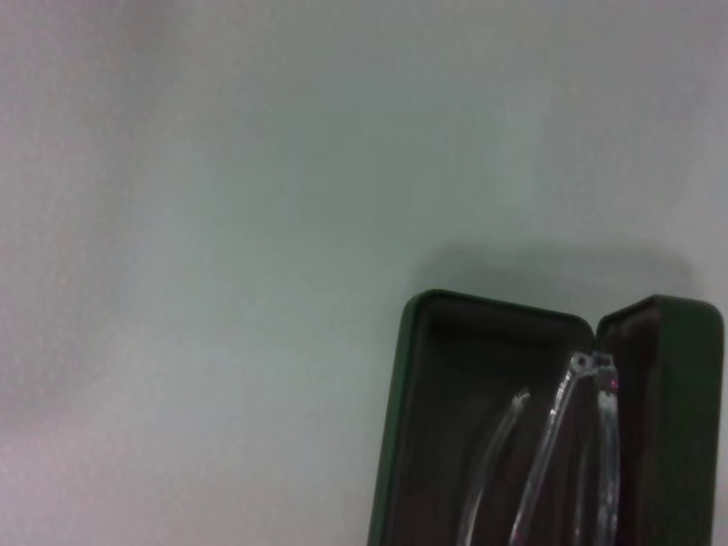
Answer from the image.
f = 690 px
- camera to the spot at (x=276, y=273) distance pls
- 238mm
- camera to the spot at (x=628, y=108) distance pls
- 280mm
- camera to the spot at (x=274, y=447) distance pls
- 230mm
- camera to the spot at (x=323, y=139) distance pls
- 249mm
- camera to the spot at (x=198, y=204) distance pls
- 234mm
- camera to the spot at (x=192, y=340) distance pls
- 227mm
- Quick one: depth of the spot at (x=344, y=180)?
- 249mm
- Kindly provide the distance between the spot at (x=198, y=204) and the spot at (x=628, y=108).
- 174mm
